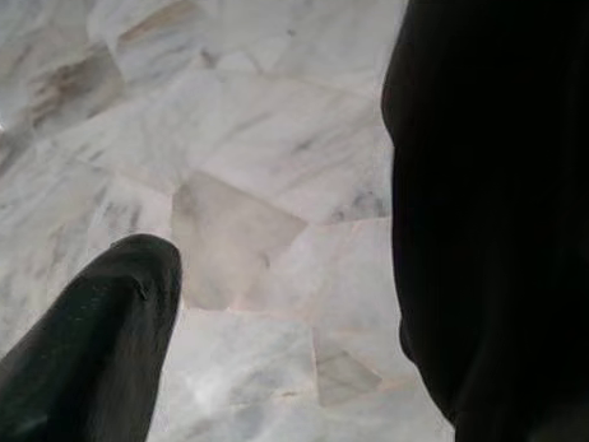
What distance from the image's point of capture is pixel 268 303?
88.3 cm

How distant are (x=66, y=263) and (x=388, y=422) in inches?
29.29

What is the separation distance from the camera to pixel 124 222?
1108 mm

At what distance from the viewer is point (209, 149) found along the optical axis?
1.146 m

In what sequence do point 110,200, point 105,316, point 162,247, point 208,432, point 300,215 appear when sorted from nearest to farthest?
1. point 105,316
2. point 162,247
3. point 208,432
4. point 300,215
5. point 110,200

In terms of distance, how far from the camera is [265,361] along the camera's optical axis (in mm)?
830

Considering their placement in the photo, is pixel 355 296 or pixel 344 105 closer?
pixel 355 296

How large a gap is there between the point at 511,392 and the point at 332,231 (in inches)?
33.32

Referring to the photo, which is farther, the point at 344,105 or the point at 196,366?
the point at 344,105

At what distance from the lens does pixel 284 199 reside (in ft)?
3.268

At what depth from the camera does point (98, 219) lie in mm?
1142

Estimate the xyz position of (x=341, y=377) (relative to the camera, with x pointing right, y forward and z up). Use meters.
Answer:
(0.070, 0.777, -0.236)

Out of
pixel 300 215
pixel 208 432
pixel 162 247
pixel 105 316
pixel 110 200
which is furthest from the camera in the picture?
pixel 110 200

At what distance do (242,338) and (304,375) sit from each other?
0.419 ft

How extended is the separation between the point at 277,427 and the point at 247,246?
33.0cm

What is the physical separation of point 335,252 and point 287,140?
11.78 inches

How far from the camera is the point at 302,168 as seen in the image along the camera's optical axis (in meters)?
1.023

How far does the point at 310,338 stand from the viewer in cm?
82.6

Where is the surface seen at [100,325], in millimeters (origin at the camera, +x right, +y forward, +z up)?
(-24, 63, -13)

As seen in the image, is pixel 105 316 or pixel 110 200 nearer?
pixel 105 316

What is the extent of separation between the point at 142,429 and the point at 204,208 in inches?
38.92

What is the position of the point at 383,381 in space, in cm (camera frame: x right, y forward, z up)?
(12.9, 75.4, -23.5)

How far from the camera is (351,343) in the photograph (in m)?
0.801
